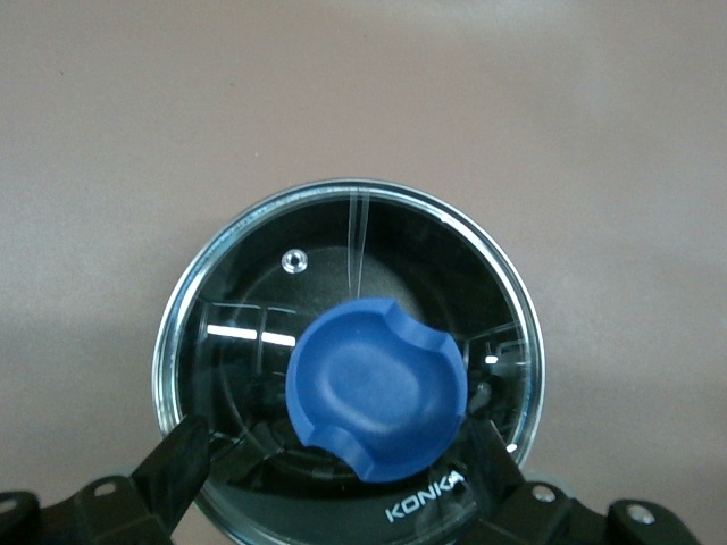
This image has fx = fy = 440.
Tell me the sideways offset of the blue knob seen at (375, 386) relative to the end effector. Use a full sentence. The left/right gap between the gripper fingers and the blue knob seen at (375, 386) measures 0.5 inches to the right.
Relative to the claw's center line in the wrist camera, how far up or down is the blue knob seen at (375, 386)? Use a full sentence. In the end effector frame, the vertical misalignment between the approach axis and the blue knob seen at (375, 386) is 1.0 inches up.
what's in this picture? a round glass lid with a blue knob and a metal rim sits on a plain beige-brown surface, with black gripper fingers reaching in from the bottom.
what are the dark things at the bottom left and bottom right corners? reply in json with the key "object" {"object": "gripper fingers"}
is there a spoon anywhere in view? no, there's no spoon
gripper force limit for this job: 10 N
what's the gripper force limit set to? 10 N
